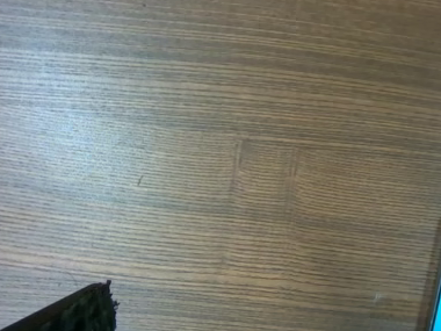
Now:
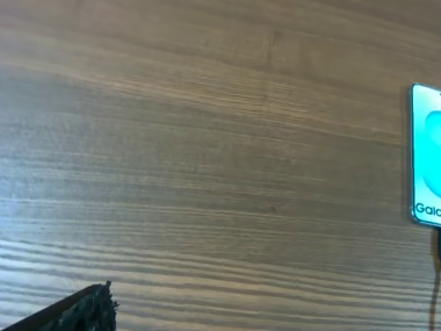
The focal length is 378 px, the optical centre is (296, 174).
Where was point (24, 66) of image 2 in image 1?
out of view
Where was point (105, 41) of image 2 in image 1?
[12, 193]
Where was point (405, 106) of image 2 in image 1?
[439, 253]
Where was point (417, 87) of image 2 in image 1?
out of view
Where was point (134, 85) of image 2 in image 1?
[51, 256]
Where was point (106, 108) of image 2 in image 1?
[21, 292]
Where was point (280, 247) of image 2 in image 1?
out of view
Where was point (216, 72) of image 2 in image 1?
[157, 226]
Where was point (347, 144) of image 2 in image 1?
[334, 322]
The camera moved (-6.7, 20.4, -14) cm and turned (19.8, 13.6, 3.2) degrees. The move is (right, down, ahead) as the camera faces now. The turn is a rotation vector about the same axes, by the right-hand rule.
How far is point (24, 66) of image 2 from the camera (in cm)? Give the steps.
Same point in image 1: out of view, so can't triangulate
Estimated depth ≈ 28.2 cm
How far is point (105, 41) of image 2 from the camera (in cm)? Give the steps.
Same point in image 1: (12, 193)
Lens distortion: small
Without the rotation = (12, 193) rotated by (-19.8, -13.6, -3.2) degrees = (-203, 385)
Disparity in y = 385 - 41 = 344 px
Pixels from centre = 385 - 174 = 211 px
Depth = (focal length * move down - pixels from centre * move ahead) / disparity = (378 * 20.4 - 211 * (-14)) / 344 = (7711.2 - (-2954)) / 344 = 10665.2 / 344 = 31.0 cm
